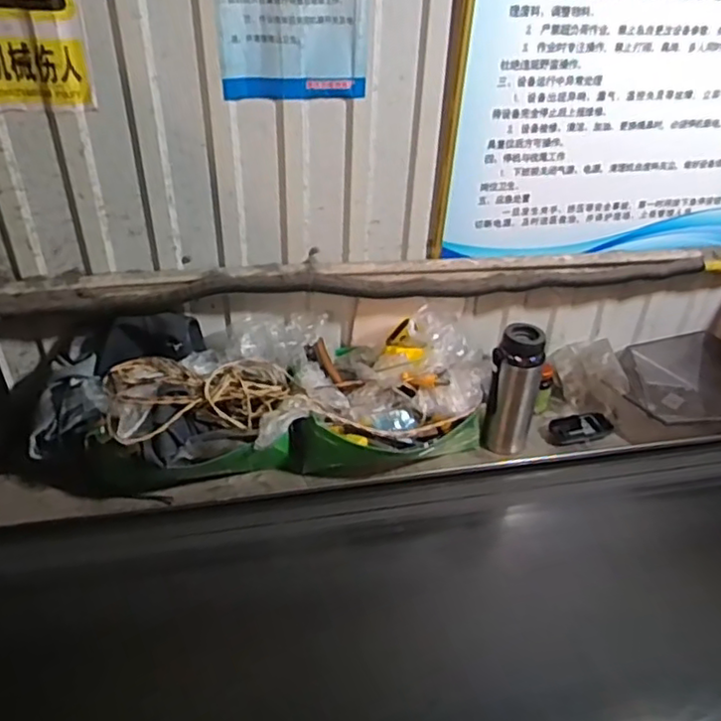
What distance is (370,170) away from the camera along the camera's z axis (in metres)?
0.975

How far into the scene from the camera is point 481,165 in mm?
999

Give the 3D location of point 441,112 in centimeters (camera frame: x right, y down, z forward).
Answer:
(11.9, -36.6, 94.6)

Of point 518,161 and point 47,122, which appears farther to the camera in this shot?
point 518,161

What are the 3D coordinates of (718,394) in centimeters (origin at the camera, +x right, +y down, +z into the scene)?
(65.3, 6.2, 116.9)

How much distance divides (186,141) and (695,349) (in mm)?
981

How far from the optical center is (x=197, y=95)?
0.863 metres

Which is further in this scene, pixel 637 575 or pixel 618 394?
pixel 618 394

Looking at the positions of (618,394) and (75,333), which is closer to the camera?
(75,333)

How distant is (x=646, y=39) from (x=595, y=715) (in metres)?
0.904

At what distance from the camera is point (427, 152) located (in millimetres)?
982

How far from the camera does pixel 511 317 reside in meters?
1.177

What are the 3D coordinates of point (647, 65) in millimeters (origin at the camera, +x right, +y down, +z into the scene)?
(417, -430, 934)

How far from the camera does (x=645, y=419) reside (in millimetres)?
1123

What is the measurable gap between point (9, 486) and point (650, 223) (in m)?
1.136

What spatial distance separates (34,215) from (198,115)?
0.901ft

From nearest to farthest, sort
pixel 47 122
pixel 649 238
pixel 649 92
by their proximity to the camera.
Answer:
pixel 47 122 < pixel 649 92 < pixel 649 238

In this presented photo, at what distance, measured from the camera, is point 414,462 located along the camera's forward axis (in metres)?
1.085

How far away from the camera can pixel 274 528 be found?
3.361ft

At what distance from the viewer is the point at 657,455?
3.659 feet

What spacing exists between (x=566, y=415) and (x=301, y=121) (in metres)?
0.682

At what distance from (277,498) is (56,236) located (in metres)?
0.522

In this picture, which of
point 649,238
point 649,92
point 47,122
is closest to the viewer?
point 47,122
